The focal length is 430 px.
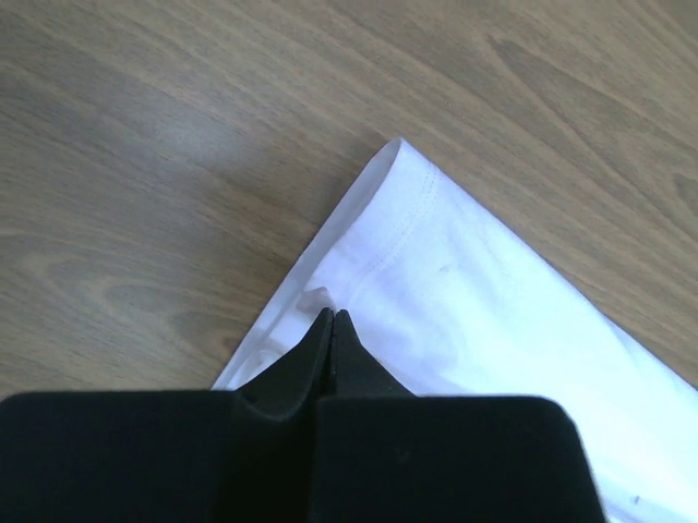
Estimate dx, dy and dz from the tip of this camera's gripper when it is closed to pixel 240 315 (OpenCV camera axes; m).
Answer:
(-0.041, 0.002, 0.031)

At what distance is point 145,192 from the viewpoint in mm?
163

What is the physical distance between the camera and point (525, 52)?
186 mm

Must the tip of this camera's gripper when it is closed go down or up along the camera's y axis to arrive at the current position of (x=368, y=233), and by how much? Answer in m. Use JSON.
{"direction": "up", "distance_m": 0.032}

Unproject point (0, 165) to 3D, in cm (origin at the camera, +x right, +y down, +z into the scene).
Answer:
(-12.6, -3.7, 15.2)

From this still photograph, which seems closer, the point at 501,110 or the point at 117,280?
the point at 117,280

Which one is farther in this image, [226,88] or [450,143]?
[450,143]

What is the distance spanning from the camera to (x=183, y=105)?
0.527ft

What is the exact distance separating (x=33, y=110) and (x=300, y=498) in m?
0.165

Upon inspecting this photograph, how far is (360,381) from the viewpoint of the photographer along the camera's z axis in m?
0.085

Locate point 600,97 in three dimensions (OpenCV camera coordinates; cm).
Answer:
(11.6, -7.9, 19.8)

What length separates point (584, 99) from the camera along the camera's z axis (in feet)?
0.644

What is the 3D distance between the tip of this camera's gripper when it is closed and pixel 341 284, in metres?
0.029

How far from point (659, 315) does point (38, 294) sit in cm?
29.5

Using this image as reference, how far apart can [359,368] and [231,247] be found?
101 millimetres

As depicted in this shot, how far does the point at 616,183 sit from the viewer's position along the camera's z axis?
20.8 centimetres

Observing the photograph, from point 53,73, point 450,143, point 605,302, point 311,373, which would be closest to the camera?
point 311,373

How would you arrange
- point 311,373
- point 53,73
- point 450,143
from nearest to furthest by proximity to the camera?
point 311,373 < point 53,73 < point 450,143

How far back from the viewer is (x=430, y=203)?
173 mm

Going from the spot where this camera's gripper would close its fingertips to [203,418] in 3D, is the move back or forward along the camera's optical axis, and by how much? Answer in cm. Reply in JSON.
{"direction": "back", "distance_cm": 11.6}

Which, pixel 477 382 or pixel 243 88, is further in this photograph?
pixel 477 382

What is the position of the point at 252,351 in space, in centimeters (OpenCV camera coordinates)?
(-4.2, 3.6, 18.2)

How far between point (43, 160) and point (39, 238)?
29 mm

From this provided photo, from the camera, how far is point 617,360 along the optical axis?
8.36 inches

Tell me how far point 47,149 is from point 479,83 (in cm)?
17.3

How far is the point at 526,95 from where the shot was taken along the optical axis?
7.47 inches

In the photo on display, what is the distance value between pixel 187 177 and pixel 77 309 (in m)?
0.068
